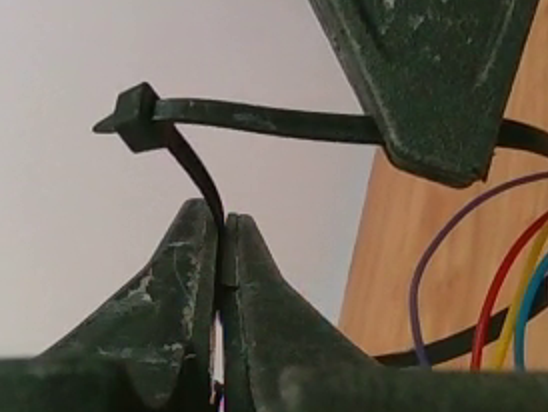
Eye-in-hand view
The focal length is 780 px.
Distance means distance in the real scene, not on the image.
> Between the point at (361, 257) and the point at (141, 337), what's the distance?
approx 59.6 centimeters
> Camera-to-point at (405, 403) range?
I'd say 3.5 centimeters.
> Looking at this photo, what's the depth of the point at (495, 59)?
10.6 centimeters or so.
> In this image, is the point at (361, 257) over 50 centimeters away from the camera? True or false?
True
